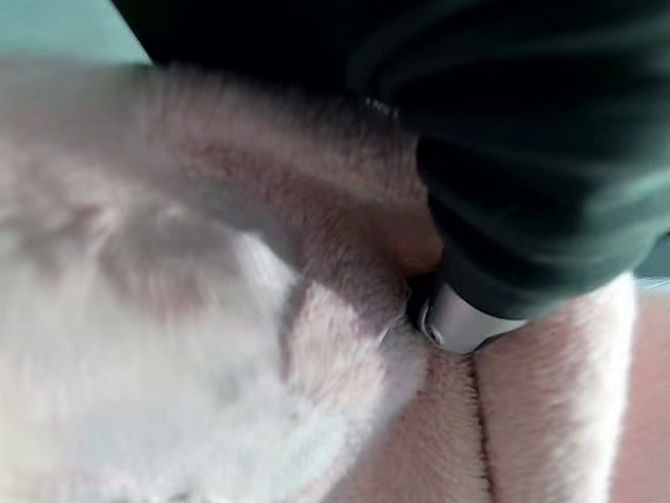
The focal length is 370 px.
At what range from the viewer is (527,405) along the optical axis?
0.096 m

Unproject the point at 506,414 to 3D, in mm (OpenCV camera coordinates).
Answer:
(48, 46, 98)

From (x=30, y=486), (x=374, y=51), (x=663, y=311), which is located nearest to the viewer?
(x=374, y=51)

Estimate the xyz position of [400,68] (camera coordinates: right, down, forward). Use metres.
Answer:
(0.010, -0.027, 0.056)

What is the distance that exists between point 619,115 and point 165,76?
4.34 inches

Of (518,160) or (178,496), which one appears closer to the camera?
(518,160)

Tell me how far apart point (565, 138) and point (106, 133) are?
0.129 meters

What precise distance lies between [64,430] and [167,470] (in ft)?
0.105

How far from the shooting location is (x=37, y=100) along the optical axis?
0.422 ft

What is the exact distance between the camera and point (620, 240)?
5.8 centimetres

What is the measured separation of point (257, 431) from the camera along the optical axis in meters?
0.116

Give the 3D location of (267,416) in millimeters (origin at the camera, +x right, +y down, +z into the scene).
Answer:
(-21, 53, 116)

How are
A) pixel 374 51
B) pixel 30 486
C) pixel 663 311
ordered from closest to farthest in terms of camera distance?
pixel 374 51 < pixel 30 486 < pixel 663 311

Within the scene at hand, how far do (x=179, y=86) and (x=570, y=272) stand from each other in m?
0.109

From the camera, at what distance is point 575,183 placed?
0.196 feet

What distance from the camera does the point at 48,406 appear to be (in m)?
0.111

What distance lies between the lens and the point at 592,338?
0.290 feet

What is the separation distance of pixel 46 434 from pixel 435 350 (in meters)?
0.117

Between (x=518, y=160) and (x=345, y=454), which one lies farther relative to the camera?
(x=345, y=454)

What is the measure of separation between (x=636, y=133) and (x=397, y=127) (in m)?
0.047

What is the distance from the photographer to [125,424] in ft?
0.374

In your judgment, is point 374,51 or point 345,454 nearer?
point 374,51

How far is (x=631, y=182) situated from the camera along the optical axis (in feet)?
0.191
